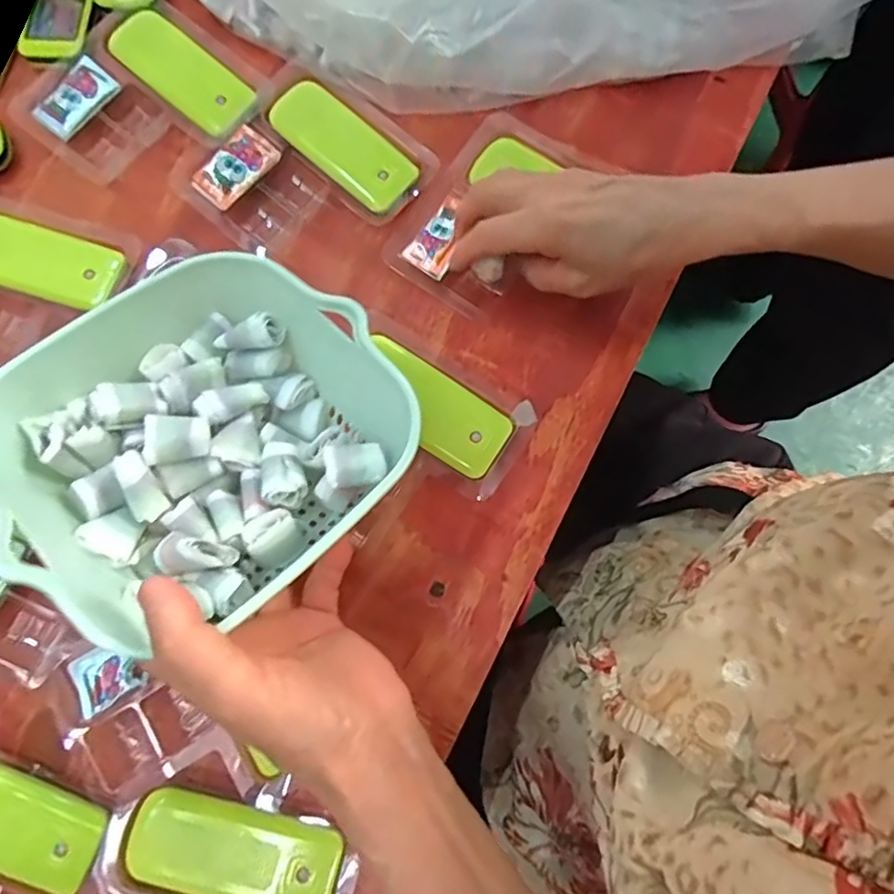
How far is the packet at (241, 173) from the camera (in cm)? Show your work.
Opposite edges: (266, 137), (205, 199)
Actual size ≈ 5.6 cm
Size in the image = √((266 − 205)² + (199 − 137)²) = 87 px
Focal length ≈ 600 px
Depth = focal length × actual size ÷ size in the image = 600 × 5.6 ÷ 87 = 38.6 cm
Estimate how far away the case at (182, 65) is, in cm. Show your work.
Opposite edges: (121, 23), (243, 121)
Actual size ≈ 10.6 cm
Size in the image = √((243 − 121)² + (121 − 23)²) = 156 px
Depth = focal length × actual size ÷ size in the image = 600 × 10.6 ÷ 156 = 40.8 cm
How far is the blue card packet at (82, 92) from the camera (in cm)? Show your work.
Opposite edges: (104, 69), (48, 130)
Actual size ≈ 5.5 cm
Size in the image = √((104 − 48)² + (130 − 69)²) = 83 px
Depth = focal length × actual size ÷ size in the image = 600 × 5.5 ÷ 83 = 39.8 cm
